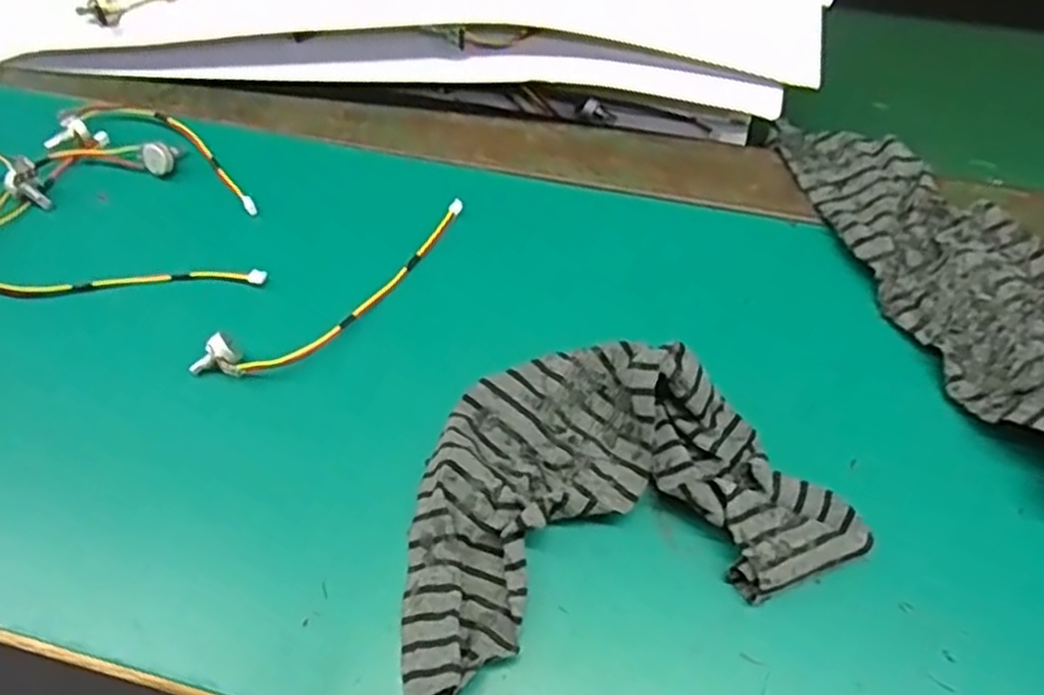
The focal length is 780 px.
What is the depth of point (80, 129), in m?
0.431
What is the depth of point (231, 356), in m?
0.376
